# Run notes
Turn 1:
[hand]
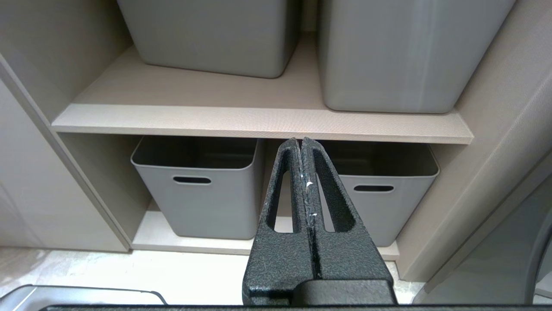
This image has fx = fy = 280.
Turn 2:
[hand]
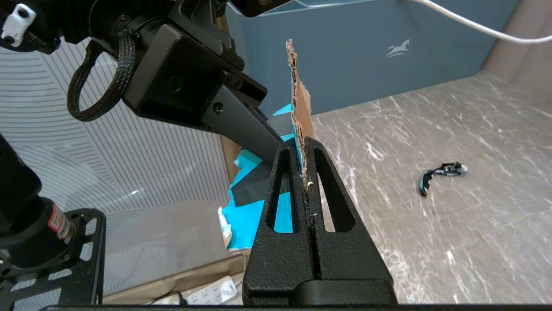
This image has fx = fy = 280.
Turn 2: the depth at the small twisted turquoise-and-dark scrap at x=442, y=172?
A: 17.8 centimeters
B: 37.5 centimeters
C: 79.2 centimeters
B
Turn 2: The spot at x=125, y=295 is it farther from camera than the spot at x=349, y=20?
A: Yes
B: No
A
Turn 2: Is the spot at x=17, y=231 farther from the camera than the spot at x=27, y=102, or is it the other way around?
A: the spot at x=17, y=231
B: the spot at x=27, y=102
B
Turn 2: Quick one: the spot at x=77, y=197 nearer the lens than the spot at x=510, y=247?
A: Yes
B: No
B
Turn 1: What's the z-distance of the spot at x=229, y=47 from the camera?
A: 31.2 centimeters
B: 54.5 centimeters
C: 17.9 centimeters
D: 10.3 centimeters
B
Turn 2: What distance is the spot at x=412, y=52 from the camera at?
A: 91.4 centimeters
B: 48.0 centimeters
B
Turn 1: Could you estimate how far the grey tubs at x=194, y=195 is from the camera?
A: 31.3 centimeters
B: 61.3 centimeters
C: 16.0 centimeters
B
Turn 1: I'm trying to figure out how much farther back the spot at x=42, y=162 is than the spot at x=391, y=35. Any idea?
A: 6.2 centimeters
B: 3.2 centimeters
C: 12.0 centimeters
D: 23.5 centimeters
C
